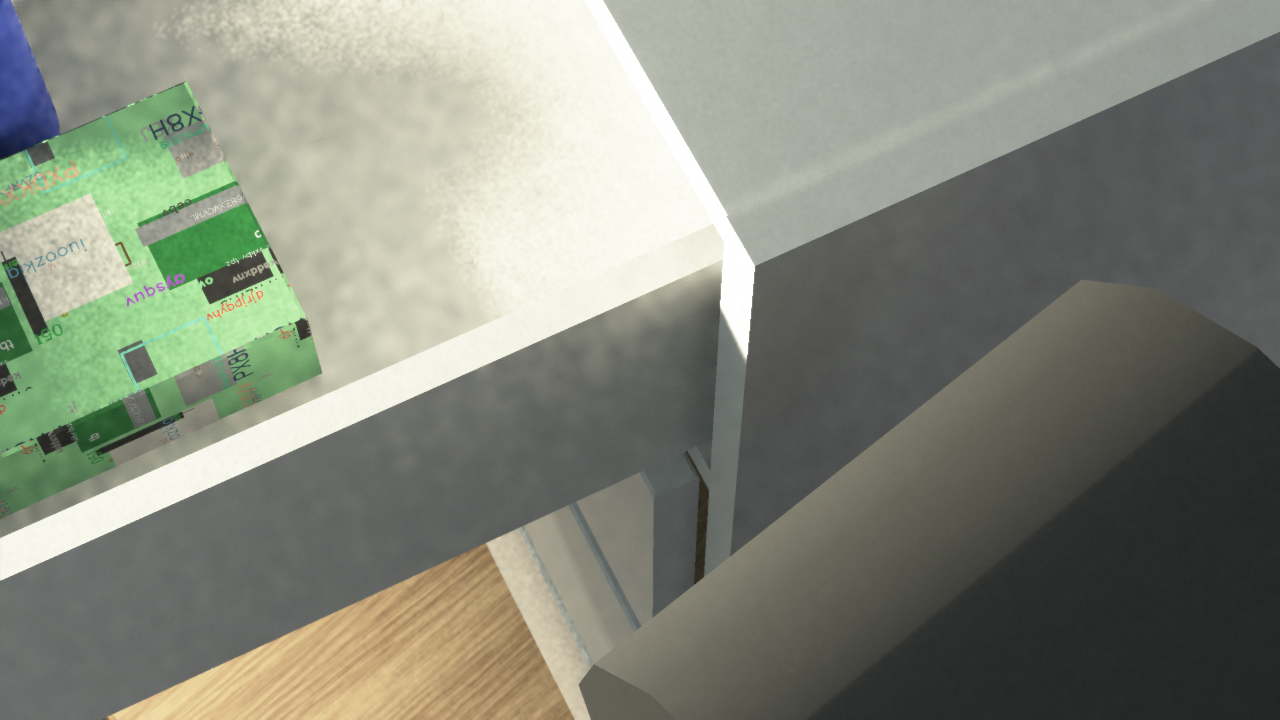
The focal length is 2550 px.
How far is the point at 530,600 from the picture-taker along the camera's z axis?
91.3cm

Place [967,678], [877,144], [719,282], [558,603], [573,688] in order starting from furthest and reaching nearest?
[573,688]
[558,603]
[719,282]
[877,144]
[967,678]

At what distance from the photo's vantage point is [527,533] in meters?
0.856

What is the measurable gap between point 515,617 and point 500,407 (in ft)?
1.529

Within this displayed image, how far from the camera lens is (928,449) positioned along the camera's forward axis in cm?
41.3

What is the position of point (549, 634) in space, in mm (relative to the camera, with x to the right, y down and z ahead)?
(-32, 97, 902)

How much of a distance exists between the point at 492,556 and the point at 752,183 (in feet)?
1.729

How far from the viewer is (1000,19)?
0.489m

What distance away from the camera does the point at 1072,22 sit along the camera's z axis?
1.603ft

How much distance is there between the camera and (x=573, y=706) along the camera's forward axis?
3.039 feet

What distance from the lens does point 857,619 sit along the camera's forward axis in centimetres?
38.9

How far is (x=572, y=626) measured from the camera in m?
0.842

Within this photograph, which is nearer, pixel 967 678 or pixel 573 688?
pixel 967 678

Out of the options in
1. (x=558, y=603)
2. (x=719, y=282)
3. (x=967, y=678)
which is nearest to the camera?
(x=967, y=678)

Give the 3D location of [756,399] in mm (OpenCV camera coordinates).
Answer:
(24, 8, 523)

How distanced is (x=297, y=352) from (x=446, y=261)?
0.047 meters

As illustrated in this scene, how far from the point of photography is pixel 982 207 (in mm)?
492

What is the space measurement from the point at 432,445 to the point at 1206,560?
0.181m

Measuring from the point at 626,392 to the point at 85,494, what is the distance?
131 mm

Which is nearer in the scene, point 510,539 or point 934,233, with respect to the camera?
point 934,233

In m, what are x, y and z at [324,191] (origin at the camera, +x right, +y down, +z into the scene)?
(-0.076, -0.040, 0.611)

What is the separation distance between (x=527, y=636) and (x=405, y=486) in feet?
1.474

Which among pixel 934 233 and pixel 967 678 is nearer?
pixel 967 678
